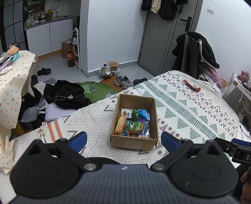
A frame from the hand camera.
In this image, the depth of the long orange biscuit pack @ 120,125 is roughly 0.401 m.
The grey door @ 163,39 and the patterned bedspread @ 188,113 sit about 1.223 m from each other.
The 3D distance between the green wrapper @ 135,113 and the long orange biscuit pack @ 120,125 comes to 0.083 m.
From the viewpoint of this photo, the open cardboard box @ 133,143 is 0.362 m away.
